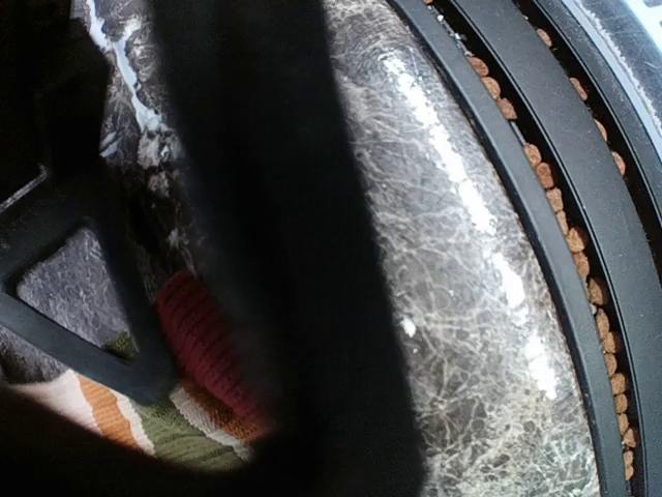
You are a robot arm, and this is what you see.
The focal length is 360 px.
> Distance of point [433, 256] from the lens?
A: 9 centimeters
B: 7 centimeters
C: 5 centimeters
A
> In the actual world, point [578, 78] is how far from point [475, 366]?
A: 5 centimeters
B: 20 centimeters
C: 10 centimeters
D: 3 centimeters
C
> Point [202, 315] — depth?
A: 10 centimeters
B: 6 centimeters
A
